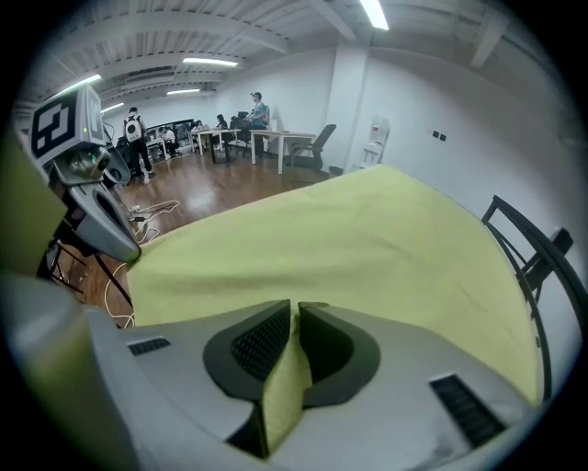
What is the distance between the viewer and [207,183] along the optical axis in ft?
6.925

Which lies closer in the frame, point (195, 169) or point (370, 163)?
point (370, 163)

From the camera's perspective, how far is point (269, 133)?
211.9cm

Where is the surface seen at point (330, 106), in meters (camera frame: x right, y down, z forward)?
(0.639, -2.202, 1.884)

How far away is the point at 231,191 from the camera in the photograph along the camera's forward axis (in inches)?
75.95

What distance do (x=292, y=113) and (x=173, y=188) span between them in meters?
2.891

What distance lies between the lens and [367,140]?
186.6 centimetres

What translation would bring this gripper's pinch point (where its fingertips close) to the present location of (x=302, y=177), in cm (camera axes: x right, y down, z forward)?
(17.3, -106.3, 231.9)

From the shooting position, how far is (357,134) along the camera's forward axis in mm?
1944

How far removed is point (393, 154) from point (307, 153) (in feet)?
5.439

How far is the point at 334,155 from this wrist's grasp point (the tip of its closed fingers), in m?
2.739

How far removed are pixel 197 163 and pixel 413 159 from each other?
4598 millimetres

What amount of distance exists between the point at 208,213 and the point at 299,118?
8.894 ft

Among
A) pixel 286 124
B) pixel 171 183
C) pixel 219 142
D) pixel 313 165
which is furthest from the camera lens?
pixel 219 142

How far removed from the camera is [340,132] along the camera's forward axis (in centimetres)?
203.1

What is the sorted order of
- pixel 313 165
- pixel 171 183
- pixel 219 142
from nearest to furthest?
1. pixel 313 165
2. pixel 171 183
3. pixel 219 142

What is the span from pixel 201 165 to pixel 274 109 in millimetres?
2233

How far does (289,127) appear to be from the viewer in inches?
108.47

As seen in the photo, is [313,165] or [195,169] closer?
[313,165]

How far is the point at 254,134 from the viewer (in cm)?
242.1

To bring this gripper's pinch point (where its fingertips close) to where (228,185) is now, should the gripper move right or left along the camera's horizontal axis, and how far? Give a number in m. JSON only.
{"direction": "left", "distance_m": 1.052}

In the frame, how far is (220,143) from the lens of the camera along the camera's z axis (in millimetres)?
3645

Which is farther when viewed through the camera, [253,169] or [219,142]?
[219,142]

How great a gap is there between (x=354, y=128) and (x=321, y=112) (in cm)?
79.3

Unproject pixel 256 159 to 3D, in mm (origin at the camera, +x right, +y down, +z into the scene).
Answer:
(-899, -1779, 3105)

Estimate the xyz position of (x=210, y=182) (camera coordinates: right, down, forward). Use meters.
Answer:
(-1.442, -0.869, 2.136)
